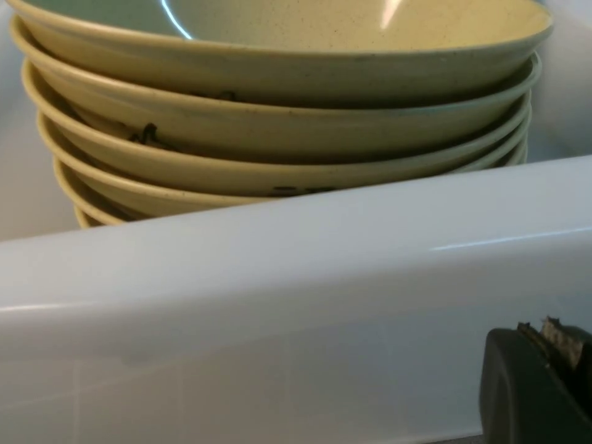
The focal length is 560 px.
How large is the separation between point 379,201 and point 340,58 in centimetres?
4.7

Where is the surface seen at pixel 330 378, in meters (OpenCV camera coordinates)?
(0.009, 0.042, 0.147)

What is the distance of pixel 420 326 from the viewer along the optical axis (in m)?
0.131

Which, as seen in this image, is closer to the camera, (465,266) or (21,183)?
(465,266)

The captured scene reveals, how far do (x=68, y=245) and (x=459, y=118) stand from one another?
121 millimetres

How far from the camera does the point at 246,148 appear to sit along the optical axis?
0.561ft

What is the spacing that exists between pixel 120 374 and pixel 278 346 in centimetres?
3.9

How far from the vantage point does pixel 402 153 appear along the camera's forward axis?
177mm

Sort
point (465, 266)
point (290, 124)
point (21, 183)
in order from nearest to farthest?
1. point (465, 266)
2. point (290, 124)
3. point (21, 183)

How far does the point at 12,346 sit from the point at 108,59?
0.087 metres

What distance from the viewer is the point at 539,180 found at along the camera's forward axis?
12.9cm

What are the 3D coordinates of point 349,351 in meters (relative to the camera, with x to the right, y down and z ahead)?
(0.013, 0.032, 0.137)

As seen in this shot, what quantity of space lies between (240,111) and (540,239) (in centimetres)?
8.9

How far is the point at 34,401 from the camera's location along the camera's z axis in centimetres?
14.5

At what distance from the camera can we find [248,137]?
0.168 m

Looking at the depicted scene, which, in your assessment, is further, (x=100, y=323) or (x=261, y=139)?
(x=261, y=139)

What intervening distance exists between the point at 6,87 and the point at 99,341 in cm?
23.8

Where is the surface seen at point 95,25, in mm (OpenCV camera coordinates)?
(-57, -56, 164)

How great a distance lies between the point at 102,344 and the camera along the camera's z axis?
12.6 centimetres

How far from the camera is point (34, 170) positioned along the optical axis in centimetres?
31.4

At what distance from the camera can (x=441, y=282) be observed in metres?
0.120

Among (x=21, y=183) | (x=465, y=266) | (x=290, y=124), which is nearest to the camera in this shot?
(x=465, y=266)

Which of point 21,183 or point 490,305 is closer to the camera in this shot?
point 490,305
